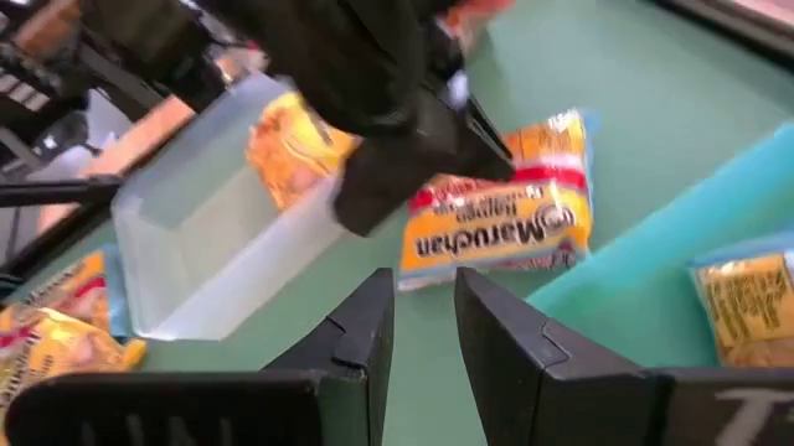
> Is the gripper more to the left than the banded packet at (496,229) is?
yep
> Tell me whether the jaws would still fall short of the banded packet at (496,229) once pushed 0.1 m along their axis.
yep
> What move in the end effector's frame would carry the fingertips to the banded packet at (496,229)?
0.051 m to the right, then 0.035 m down, then 0.132 m forward
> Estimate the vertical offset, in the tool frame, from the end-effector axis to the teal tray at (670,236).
0.024 m down
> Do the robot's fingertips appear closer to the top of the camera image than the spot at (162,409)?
yep
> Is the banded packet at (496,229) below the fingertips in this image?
nope
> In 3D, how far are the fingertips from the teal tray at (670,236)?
0.167 m
